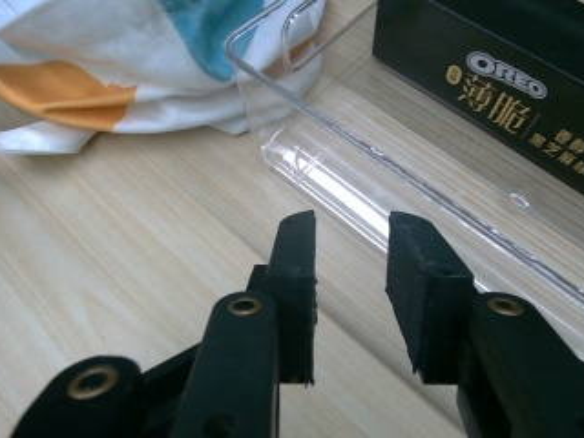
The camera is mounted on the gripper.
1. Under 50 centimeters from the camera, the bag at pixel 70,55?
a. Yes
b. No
a. Yes
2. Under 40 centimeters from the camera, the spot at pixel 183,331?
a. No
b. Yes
b. Yes
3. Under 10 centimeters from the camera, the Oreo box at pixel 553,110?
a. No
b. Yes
a. No
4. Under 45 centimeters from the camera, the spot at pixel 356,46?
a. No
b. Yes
b. Yes
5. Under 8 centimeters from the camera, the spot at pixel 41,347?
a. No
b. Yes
a. No
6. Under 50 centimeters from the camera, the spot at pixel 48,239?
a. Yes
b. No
a. Yes
